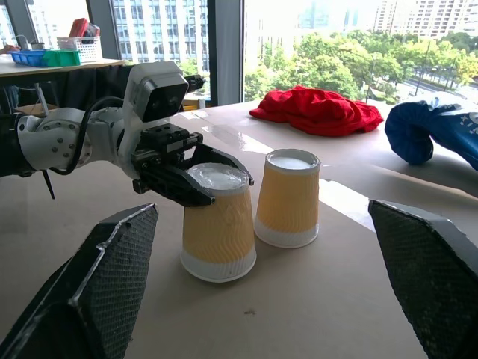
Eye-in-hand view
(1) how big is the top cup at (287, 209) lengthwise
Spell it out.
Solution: Ten centimetres.
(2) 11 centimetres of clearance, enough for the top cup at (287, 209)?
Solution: Yep.
